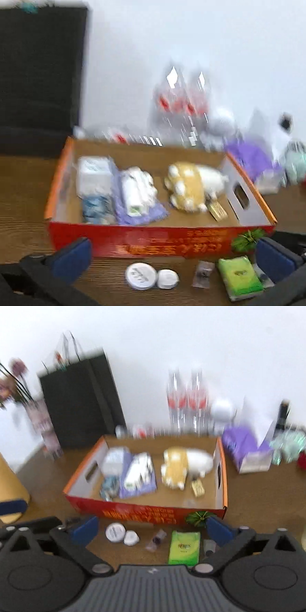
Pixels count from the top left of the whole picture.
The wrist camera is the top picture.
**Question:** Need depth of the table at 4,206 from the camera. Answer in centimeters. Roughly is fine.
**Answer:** The camera is 39 centimeters from the table at 4,206.

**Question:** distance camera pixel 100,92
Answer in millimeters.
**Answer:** Its depth is about 622 millimeters.

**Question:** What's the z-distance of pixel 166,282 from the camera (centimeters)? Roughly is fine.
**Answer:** Approximately 31 centimeters.

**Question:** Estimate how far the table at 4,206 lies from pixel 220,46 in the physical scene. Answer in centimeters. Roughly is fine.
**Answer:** Best guess: 59 centimeters.

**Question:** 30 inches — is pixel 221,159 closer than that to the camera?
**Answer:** Yes.

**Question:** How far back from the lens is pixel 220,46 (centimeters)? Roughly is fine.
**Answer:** About 59 centimeters.

